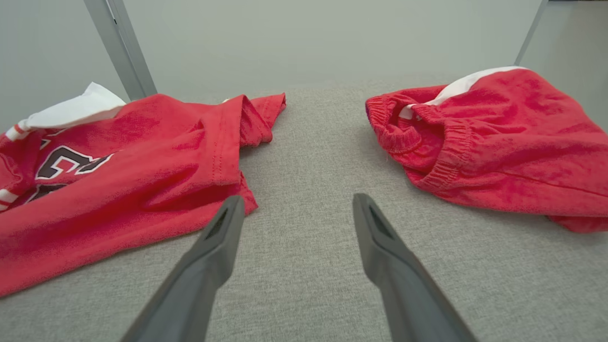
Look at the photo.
How much distance lies between the surface at (158, 41) and the surface at (23, 22), point to point (mm)? Roughly is fine.
271
What's the distance from my viewpoint to the surface at (23, 22) (mm)? Roughly is fine.
520
Ranking the surface at (253, 286) and the surface at (246, 186) by distance from the camera, which comes out farther?
surface at (246, 186)
